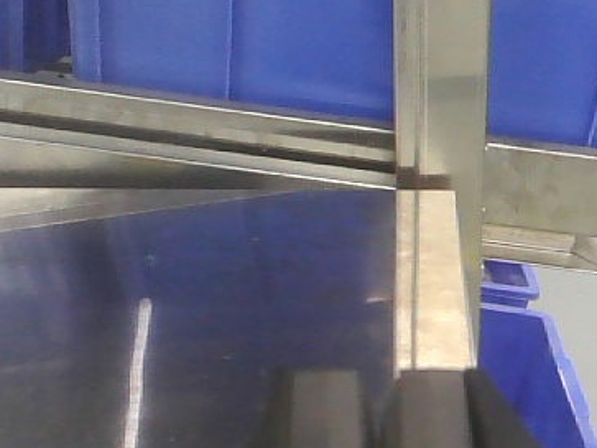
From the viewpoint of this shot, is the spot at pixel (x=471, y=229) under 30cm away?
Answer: No.
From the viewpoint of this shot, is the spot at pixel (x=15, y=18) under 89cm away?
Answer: Yes.
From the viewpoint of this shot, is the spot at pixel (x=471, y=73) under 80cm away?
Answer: Yes.
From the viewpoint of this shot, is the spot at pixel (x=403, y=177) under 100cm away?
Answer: Yes.
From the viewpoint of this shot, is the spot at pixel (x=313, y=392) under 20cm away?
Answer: Yes.
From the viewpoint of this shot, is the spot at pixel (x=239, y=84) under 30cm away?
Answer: No.
